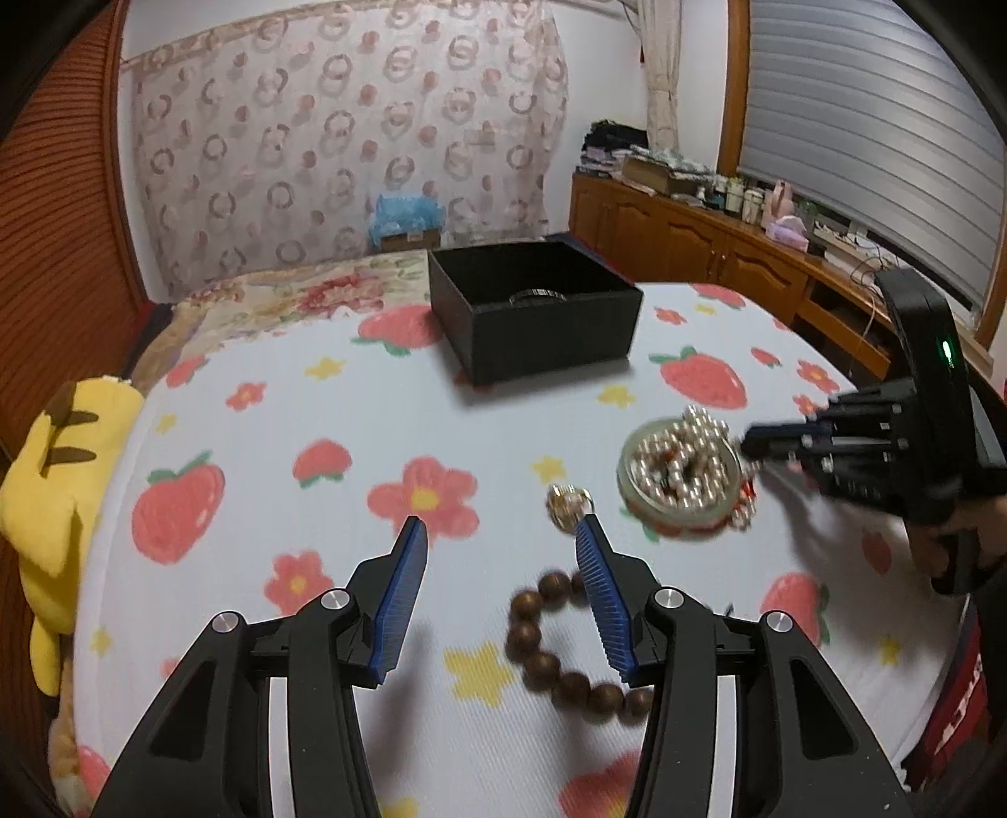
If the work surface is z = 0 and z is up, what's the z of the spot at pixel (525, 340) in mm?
32
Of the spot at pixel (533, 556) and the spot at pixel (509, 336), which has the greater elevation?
spot at pixel (509, 336)
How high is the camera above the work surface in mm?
158
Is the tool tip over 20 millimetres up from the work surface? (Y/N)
Y
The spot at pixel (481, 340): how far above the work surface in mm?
37
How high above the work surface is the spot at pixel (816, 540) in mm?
0
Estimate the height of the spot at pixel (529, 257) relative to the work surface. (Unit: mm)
43
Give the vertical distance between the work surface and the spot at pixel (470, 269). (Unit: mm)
37
